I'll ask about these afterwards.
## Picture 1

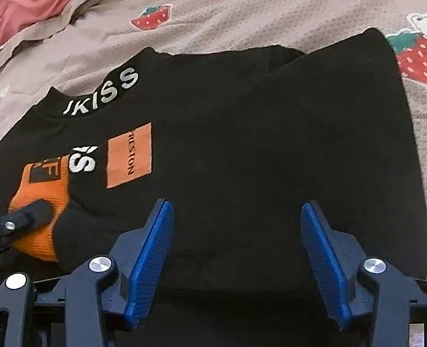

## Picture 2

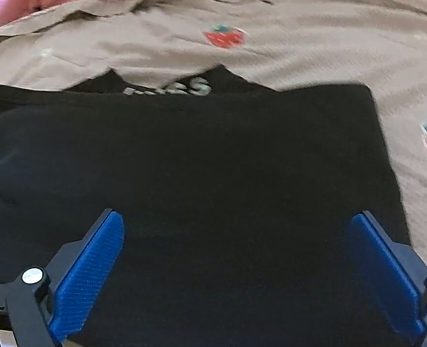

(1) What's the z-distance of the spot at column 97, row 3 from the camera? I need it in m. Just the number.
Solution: 0.459
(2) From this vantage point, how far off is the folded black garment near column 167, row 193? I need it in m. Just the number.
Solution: 0.200
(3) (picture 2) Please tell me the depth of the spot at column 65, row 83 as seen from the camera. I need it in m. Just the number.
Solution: 0.339
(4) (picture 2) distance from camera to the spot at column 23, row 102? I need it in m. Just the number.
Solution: 0.275
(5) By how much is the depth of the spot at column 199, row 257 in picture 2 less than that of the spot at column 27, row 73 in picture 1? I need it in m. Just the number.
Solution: 0.225
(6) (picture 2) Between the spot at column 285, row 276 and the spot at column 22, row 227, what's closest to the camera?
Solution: spot at column 285, row 276
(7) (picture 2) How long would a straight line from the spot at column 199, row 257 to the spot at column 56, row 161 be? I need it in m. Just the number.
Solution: 0.144
